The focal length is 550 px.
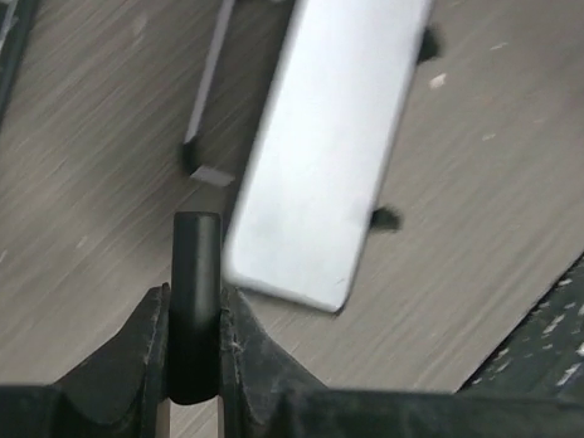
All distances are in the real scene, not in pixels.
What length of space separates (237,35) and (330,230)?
0.531ft

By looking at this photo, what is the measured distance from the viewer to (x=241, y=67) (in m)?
0.412

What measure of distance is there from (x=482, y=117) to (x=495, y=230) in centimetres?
9.3

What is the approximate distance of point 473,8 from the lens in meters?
0.481

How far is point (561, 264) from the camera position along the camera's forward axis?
1.625 ft

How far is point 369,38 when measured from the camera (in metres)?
0.414

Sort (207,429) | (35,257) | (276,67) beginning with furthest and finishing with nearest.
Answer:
(276,67) > (207,429) > (35,257)

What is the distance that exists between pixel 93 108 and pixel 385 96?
21.2cm

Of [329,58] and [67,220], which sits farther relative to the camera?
[329,58]

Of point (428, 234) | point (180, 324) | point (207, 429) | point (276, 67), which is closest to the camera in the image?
point (180, 324)

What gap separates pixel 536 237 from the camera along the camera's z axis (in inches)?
19.24

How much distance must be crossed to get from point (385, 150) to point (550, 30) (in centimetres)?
20.4

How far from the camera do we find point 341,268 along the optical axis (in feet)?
1.306

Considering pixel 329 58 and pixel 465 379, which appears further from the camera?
pixel 465 379

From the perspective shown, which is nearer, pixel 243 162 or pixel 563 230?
pixel 243 162

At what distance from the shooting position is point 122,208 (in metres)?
0.377

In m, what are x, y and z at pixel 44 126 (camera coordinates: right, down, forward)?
(-0.173, -0.066, 0.361)

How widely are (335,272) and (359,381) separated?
9.6cm

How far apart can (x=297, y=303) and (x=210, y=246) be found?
0.986 ft

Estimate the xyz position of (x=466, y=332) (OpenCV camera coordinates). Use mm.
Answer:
(137, 92, 463)

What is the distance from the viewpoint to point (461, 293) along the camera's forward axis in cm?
46.3

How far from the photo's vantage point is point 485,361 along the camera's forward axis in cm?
46.8

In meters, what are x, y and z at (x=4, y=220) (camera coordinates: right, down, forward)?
(-0.198, 0.001, 0.349)
